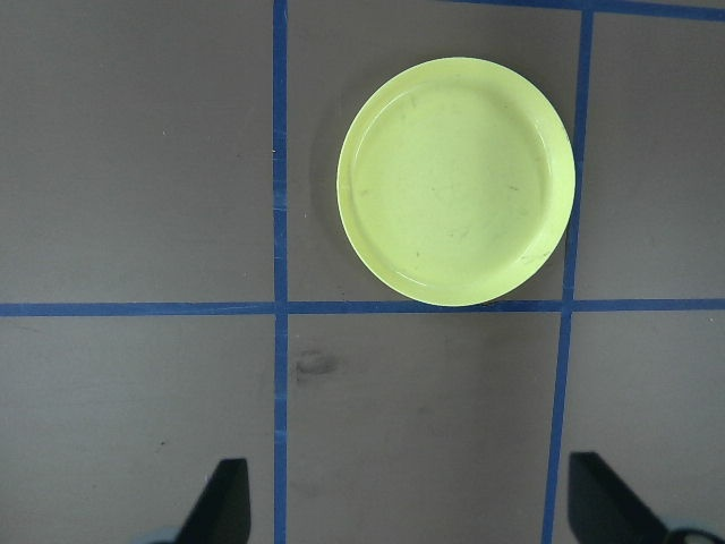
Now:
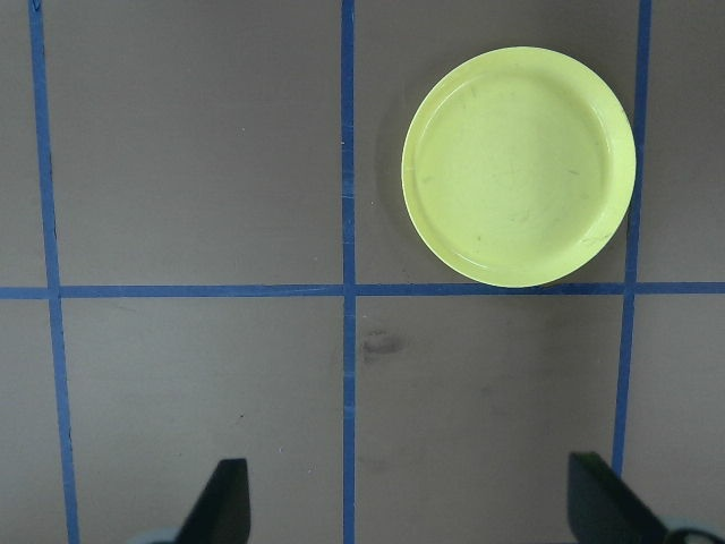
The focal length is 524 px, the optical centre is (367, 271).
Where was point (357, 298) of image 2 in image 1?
[289, 316]
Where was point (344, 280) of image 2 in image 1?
[276, 297]
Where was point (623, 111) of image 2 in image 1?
[563, 127]
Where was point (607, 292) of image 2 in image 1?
[545, 310]
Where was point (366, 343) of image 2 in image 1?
[299, 364]
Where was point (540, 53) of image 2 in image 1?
[482, 65]
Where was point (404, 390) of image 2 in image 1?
[339, 412]
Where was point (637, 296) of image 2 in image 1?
[574, 313]
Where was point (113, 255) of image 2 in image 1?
[14, 269]
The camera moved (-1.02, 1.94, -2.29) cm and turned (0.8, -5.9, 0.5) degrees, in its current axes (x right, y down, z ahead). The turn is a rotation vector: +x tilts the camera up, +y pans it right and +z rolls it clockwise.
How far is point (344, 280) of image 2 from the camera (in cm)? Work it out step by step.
Same point in image 1: (276, 297)
Lens distortion: small
Without the rotation = (276, 297) rotated by (-0.8, 5.9, -0.5) degrees = (331, 305)
Shift in y = 305 - 280 = 25 px
Pixels from centre = 305 - 271 = 34 px
Depth = (focal length · move down - pixels from centre · move ahead) / shift = (524 · 1.94 - 34 · (-2.29)) / 25 = (1016.56 - (-77.86)) / 25 = 1094.42 / 25 = 43.8 cm
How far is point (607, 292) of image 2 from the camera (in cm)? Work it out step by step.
Same point in image 1: (545, 310)
Lens distortion: small
Without the rotation = (545, 310) rotated by (-0.8, 5.9, -0.5) degrees = (608, 317)
Shift in y = 317 - 292 = 25 px
Pixels from centre = 317 - 271 = 46 px
Depth = (focal length · move down - pixels from centre · move ahead) / shift = (524 · 1.94 - 46 · (-2.29)) / 25 = (1016.56 - (-105.34)) / 25 = 1121.9 / 25 = 44.9 cm
